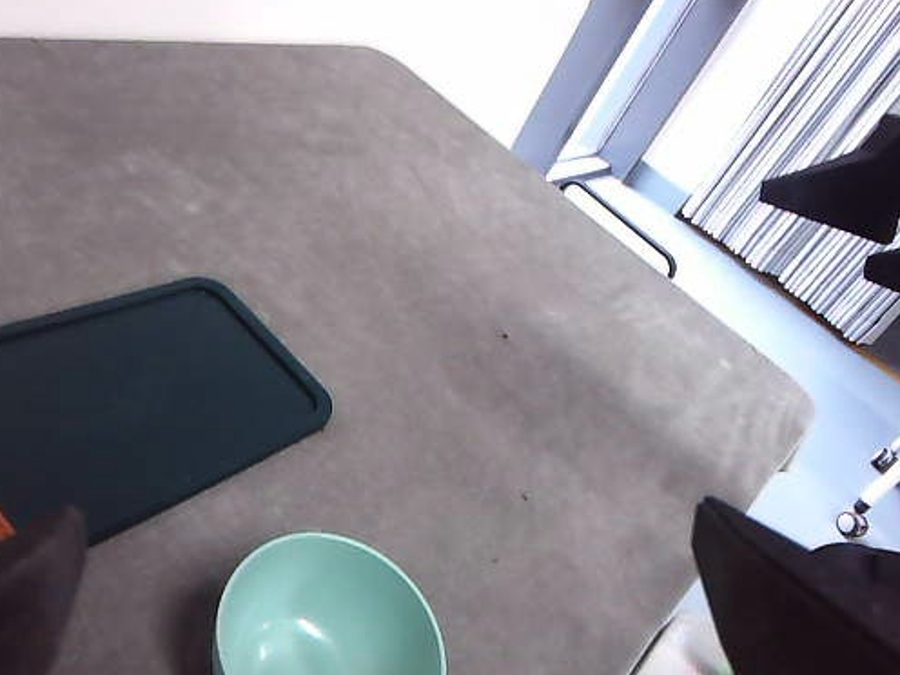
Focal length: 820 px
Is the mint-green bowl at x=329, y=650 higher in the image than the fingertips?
No.
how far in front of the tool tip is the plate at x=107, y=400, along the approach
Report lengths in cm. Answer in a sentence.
Only counting the approach direction, the plate at x=107, y=400 is forward of the fingertip plane by 37.3 cm.
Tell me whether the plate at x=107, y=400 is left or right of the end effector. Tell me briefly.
Measured against the claw, the plate at x=107, y=400 lies left.
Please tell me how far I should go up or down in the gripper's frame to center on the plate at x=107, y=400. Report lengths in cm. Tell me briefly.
You'd move 15.7 cm down.
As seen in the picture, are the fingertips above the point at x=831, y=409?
No.
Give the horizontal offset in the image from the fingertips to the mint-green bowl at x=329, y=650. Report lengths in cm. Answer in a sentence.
The off-center distance of the mint-green bowl at x=329, y=650 from the gripper centerline is 3.6 cm to the left.
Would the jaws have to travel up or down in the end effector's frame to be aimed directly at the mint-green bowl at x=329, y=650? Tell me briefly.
Shift down.
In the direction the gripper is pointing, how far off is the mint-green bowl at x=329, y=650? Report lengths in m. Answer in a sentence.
Measured along the approach axis, the fingertips are short of the mint-green bowl at x=329, y=650 by 0.259 m.
